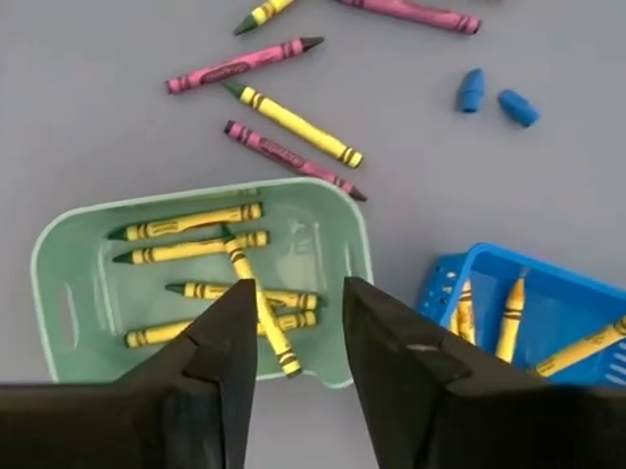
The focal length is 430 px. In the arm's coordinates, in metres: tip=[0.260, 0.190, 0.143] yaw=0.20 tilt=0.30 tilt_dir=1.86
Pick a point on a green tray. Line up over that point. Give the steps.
Green tray: pixel (67, 282)
Going straight down, the gripper lands at: (285, 247)
Offset right in the picture ≈ -0.112 m
Offset up in the picture ≈ -0.014 m
Picture right, in the arm's axes = (cos(yaw), sin(yaw)) = (cos(0.20), sin(0.20)) = (0.980, 0.199)
Picture up, in the arm's axes = (-sin(yaw), cos(yaw)) = (-0.199, 0.980)
Move = offset right × picture right + offset up × picture up = -0.112 × (0.980, 0.199) + (-0.014) × (-0.199, 0.980) = (-0.107, -0.036) m
Target = tip + move = (0.260, 0.190) + (-0.107, -0.036) = (0.153, 0.154) m
Length of the move = √((-0.107)² + (-0.036)²) = 0.113 m
Already lined up (within 0.02 m)? 0.113 ≥ 0.02, so no
